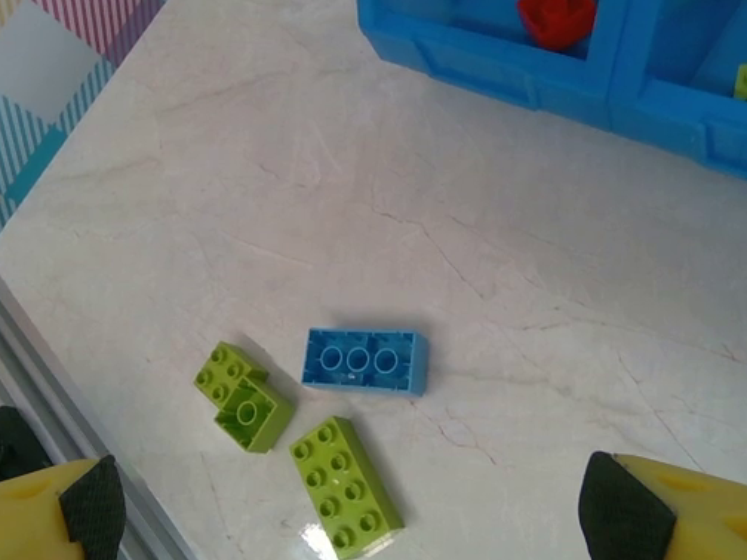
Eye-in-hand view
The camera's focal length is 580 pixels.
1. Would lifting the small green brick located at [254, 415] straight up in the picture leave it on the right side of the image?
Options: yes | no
no
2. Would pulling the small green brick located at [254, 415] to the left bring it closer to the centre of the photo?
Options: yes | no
no
